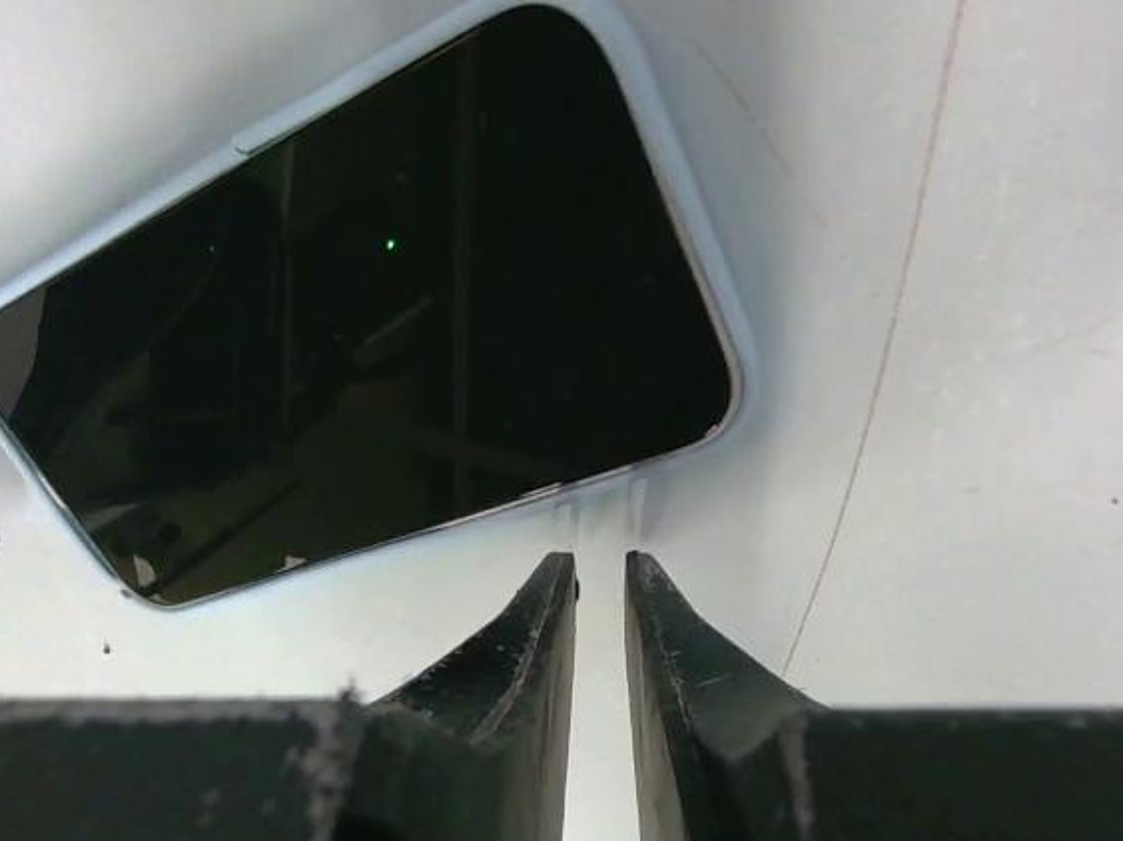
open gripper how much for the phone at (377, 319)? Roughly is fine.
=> Approx. 3 in
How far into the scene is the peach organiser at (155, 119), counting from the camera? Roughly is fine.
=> I can't tell, because I don't see any peach organiser.
